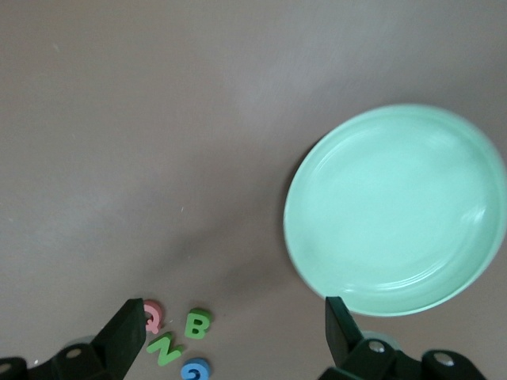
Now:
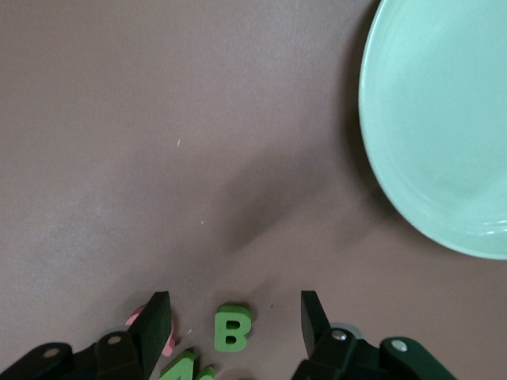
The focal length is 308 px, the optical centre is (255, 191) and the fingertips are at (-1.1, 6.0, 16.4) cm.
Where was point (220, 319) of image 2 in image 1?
[190, 317]
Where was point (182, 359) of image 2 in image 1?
[163, 337]
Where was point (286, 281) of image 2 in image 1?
[235, 302]
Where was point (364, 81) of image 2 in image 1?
[289, 200]
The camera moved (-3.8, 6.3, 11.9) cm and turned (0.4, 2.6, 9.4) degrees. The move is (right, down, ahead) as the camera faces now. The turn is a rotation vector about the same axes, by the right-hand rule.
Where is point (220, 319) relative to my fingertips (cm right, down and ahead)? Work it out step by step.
In image 1: (190, 317)
Lens distortion: small
Corrected for the turn = (190, 317) rotated by (-0.4, -2.6, -9.4) degrees = (197, 331)
Shift in x = 197 - 220 = -23 px
Pixels from centre = 197 - 255 = -58 px
Depth = (focal length * move right - pixels from centre * move ahead) / shift = (308 * (-3.8) - (-58) * 11.9) / (-23) = (-1170.4 - (-690.2)) / (-23) = -480.2 / (-23) = 20.9 cm
Right of the camera = (x - centre x) * depth / focal length = (220 - 255) * 20.9 / 308 = -2.4 cm
Down from the camera = (y - centre y) * depth / focal length = (319 - 191) * 20.9 / 308 = 8.7 cm
Offset = (right, down, depth) - fingertips = (-2.4, 8.7, 20.9) - (-1.1, 6.0, 16.4) = (-1.3, 2.7, 4.5) cm
Between the fingers? no
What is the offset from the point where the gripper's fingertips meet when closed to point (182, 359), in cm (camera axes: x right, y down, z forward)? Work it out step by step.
In image 1: (163, 337)
Lens distortion: small
Corrected for the turn = (163, 337) rotated by (-0.4, -2.6, -9.4) degrees = (173, 356)
Shift in x = 173 - 182 = -9 px, too small to triangulate
Depth ~ 21.2 cm
Right of the camera ~ -5.1 cm
Down from the camera ~ 11.7 cm
Offset = (right, down, depth) - fingertips = (-5.1, 11.7, 21.2) - (-1.1, 6.0, 16.4) = (-4.0, 5.7, 4.8) cm
Between the fingers? no
